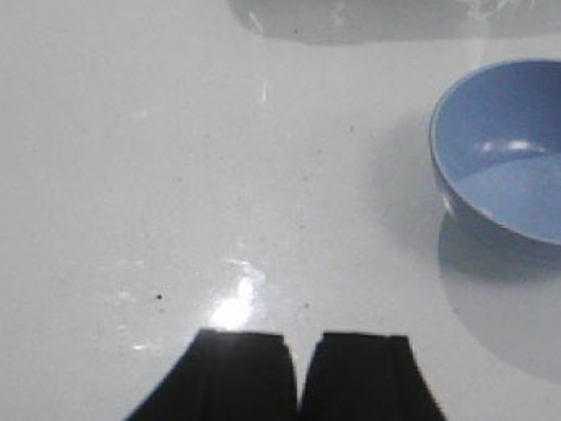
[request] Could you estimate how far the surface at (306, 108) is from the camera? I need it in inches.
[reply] It's roughly 20.5 in from the lens.
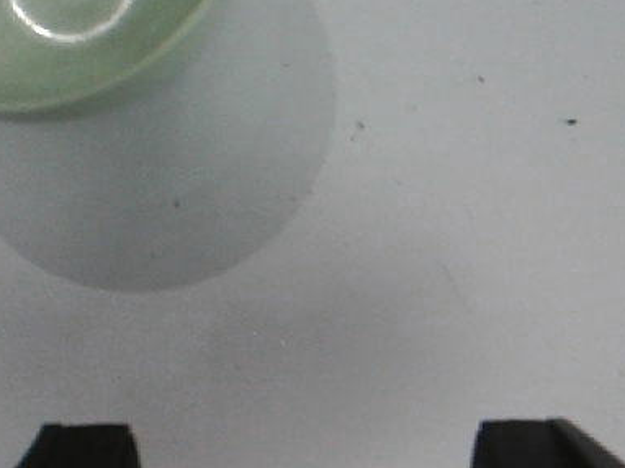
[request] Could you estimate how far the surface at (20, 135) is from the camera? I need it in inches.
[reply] It's roughly 11.1 in from the lens.
